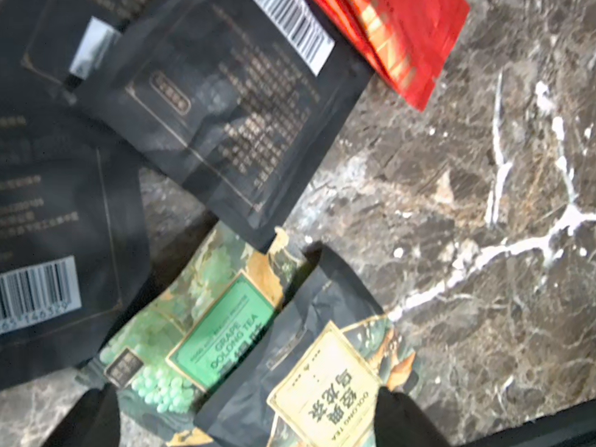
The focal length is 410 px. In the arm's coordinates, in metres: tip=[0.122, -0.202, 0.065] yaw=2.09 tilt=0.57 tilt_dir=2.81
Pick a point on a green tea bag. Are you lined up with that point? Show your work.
Green tea bag: pixel (188, 348)
Going straight down, the gripper lands at: (194, 322)
Offset right in the picture ≈ -0.001 m
Offset up in the picture ≈ -0.008 m
Picture right, in the arm's axes = (cos(yaw), sin(yaw)) = (cos(2.09), sin(2.09)) = (-0.496, 0.868)
Picture up, in the arm's axes = (-sin(yaw), cos(yaw)) = (-0.868, -0.496)
Move = offset right * picture right + offset up * picture up = -0.001 * (-0.496, 0.868) + (-0.008) * (-0.868, -0.496) = (0.007, 0.003) m
New position = tip + move = (0.122, -0.202) + (0.007, 0.003) = (0.129, -0.199) m
Distance to move = sqrt(0.007^2 + 0.003^2) = 0.008 m
Lined up (within 0.02 m)? 0.008 < 0.02, so yes
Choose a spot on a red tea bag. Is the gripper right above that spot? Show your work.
Red tea bag: pixel (385, 19)
Going straight down, the gripper lands at: (194, 322)
Offset right in the picture ≈ 0.069 m
Offset up in the picture ≈ 0.098 m
Picture right, in the arm's axes = (cos(yaw), sin(yaw)) = (cos(2.09), sin(2.09)) = (-0.496, 0.868)
Picture up, in the arm's axes = (-sin(yaw), cos(yaw)) = (-0.868, -0.496)
Move = offset right * picture right + offset up * picture up = 0.069 * (-0.496, 0.868) + 0.098 * (-0.868, -0.496) = (-0.119, 0.011) m
New position = tip + move = (0.122, -0.202) + (-0.119, 0.011) = (0.003, -0.191) m
Distance to move = sqrt((-0.119)^2 + 0.011^2) = 0.120 m
Lined up (within 0.02 m)? 0.120 >= 0.02, so no
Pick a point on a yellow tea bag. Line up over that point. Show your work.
Yellow tea bag: pixel (321, 406)
Going straight down, the gripper lands at: (194, 322)
Offset right in the picture ≈ 0.051 m
Offset up in the picture ≈ -0.042 m
Picture right, in the arm's axes = (cos(yaw), sin(yaw)) = (cos(2.09), sin(2.09)) = (-0.496, 0.868)
Picture up, in the arm's axes = (-sin(yaw), cos(yaw)) = (-0.868, -0.496)
Move = offset right * picture right + offset up * picture up = 0.051 * (-0.496, 0.868) + (-0.042) * (-0.868, -0.496) = (0.011, 0.065) m
New position = tip + move = (0.122, -0.202) + (0.011, 0.065) = (0.133, -0.137) m
Distance to move = sqrt(0.011^2 + 0.065^2) = 0.066 m
Lined up before moving (within 0.02 m)? 0.066 >= 0.02, so no
